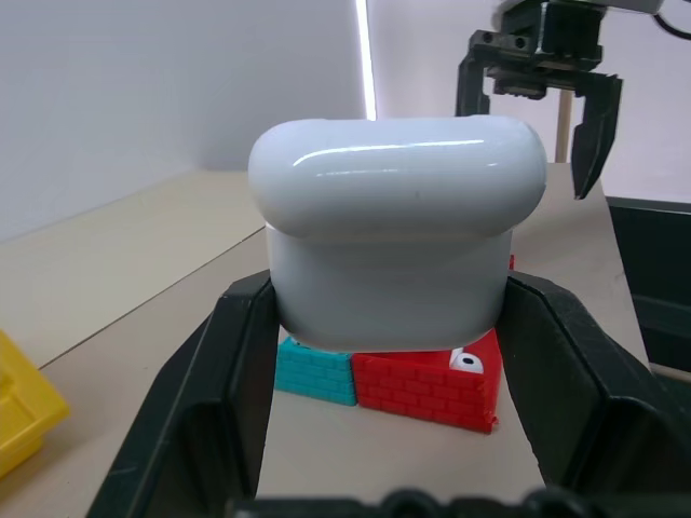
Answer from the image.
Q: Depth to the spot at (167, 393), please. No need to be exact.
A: around 62 mm
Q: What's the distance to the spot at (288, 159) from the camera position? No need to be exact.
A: around 70 mm
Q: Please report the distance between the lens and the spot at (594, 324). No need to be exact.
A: around 68 mm
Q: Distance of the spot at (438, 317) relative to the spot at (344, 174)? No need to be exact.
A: around 37 mm
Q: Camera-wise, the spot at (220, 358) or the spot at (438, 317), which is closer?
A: the spot at (220, 358)
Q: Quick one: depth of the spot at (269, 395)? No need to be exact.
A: around 83 mm
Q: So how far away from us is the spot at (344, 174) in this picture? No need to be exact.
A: around 69 mm
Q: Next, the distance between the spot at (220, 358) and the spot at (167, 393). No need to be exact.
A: around 9 mm
